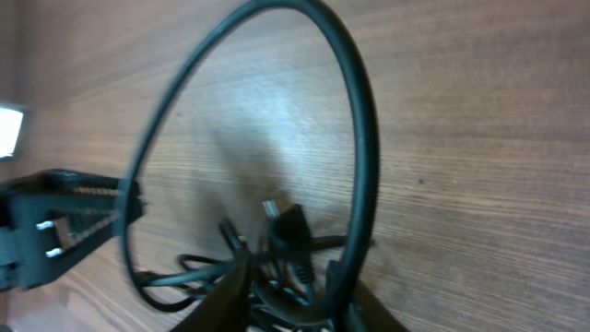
farther of pixel 573,207 and pixel 38,128:
Pixel 38,128.
pixel 38,128 to pixel 484,193 straight line:
31.5 inches.
nearer of pixel 235,300 and pixel 484,193:
Pixel 235,300.
farther from viewpoint pixel 110,149 vs pixel 337,117:
Pixel 110,149.
